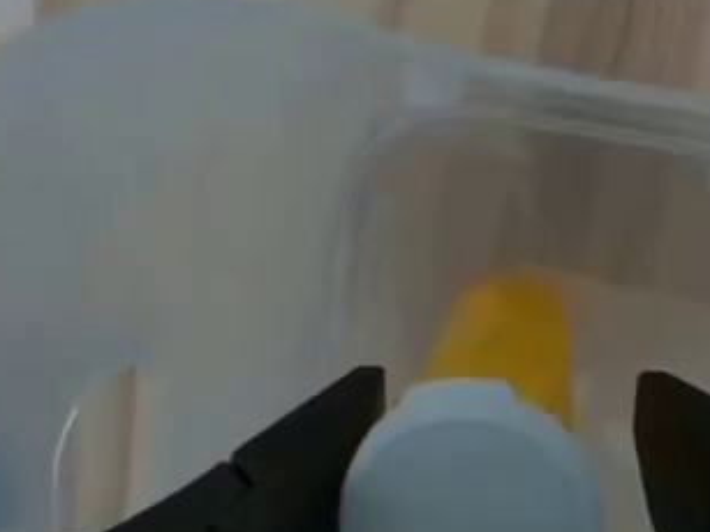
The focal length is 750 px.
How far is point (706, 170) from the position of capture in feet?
0.386

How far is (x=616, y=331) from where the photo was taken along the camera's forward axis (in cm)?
12.8

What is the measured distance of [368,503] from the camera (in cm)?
7.0

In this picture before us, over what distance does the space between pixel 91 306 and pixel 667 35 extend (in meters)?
0.117

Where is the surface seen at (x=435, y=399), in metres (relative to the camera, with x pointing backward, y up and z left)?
(-0.069, -0.012, -0.008)

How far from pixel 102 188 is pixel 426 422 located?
100 millimetres

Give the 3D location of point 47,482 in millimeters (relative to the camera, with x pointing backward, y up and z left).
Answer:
(-169, -46, 65)

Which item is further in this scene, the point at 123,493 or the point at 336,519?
the point at 123,493

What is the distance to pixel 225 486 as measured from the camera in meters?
0.072

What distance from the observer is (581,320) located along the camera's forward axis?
0.129m

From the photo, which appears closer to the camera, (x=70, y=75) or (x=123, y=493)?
(x=70, y=75)

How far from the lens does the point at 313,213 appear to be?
0.138m

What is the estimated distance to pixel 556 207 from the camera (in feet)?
0.412

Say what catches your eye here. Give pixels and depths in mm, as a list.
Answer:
- amber medicine bottle (479,496): 67 mm

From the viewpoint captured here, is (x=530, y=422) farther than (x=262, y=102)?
No

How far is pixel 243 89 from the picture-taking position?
0.136m

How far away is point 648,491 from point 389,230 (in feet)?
0.206

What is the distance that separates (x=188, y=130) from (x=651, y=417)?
0.307ft
